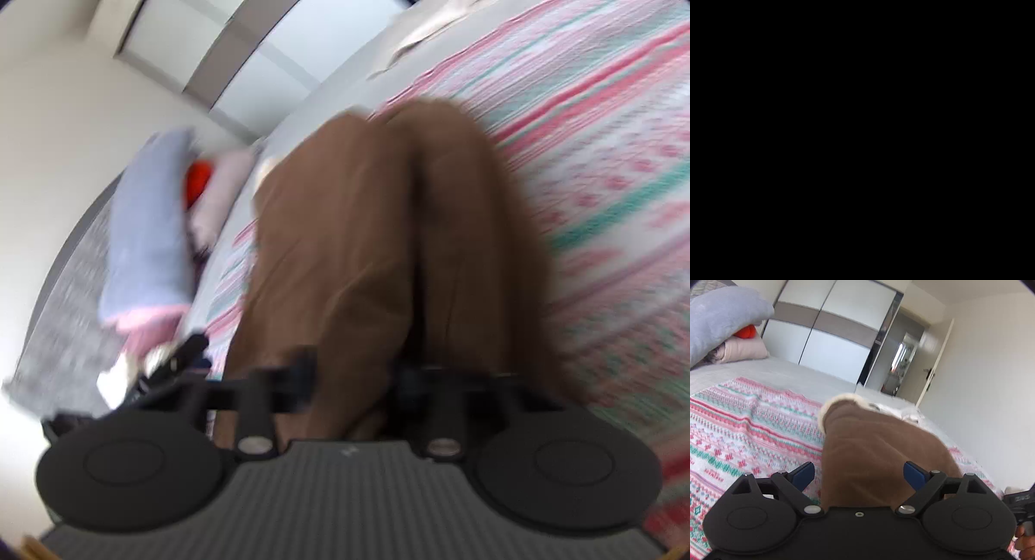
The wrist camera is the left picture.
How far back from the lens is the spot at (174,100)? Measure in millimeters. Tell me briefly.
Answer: The distance between the lens and the spot at (174,100) is 1902 mm.
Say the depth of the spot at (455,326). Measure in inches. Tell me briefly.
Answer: In camera coordinates, the spot at (455,326) has a depth of 4.6 in.
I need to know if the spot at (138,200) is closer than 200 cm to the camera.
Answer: yep
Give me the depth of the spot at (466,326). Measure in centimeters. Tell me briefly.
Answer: From the viewpoint of this photo, the spot at (466,326) is 11.5 cm away.
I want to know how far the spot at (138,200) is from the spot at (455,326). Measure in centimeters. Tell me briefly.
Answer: The distance from the spot at (138,200) to the spot at (455,326) is 123.6 cm.
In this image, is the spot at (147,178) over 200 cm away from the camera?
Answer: nope
